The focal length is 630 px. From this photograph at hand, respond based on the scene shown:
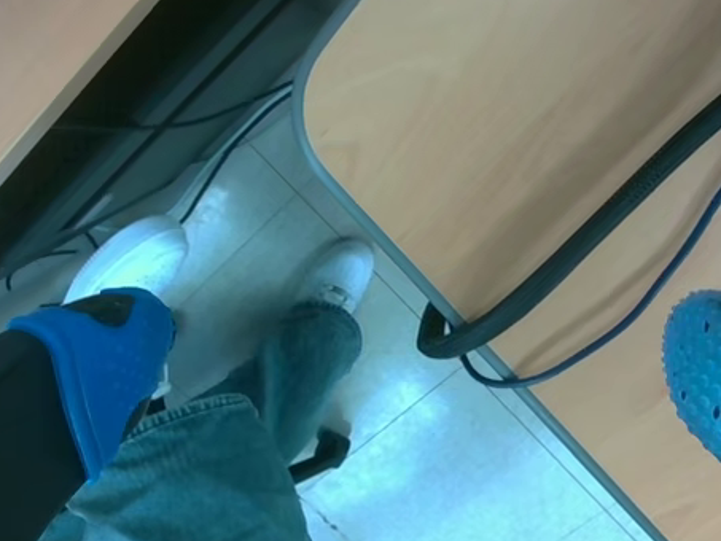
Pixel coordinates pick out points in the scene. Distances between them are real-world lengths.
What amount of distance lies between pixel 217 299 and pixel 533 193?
34.69 inches

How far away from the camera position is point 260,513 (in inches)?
24.94

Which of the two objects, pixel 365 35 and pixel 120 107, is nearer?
pixel 365 35

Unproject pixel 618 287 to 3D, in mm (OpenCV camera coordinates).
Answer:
(152, 10, 368)

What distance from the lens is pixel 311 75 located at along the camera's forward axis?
1.121 ft

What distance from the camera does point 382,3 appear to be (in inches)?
12.97

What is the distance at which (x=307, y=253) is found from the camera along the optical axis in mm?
1116

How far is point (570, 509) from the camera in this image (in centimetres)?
120.3

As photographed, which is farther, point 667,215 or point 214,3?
point 214,3

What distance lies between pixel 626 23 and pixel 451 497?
1.06m

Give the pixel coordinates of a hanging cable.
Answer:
(596, 226)

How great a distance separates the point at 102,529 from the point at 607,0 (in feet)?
2.00

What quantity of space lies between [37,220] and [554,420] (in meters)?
0.47

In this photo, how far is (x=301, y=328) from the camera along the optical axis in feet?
3.11

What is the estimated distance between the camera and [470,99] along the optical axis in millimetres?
342

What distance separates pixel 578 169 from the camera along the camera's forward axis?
0.35 metres

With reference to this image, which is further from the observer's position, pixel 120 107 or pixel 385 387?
pixel 385 387

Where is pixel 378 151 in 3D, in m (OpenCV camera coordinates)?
(0.010, -0.066, 0.352)
